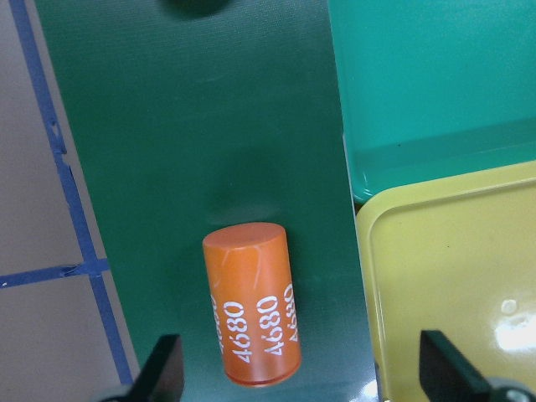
For horizontal centring in the photo, must the yellow tray at (447, 244) travel left or right?
(1) right (2) left
Answer: (2) left
If the orange plastic cylinder stays put, which way does the yellow tray at (447, 244) go to reach it, right or left?
(1) right (2) left
Answer: (2) left
In which vertical direction within the image would the gripper move away from the orange plastic cylinder?
(1) down (2) up
Answer: (1) down
Seen from the camera, does the orange plastic cylinder have to move closer or farther to get over to the yellow tray at (447, 244)?
(1) closer (2) farther
Answer: (2) farther
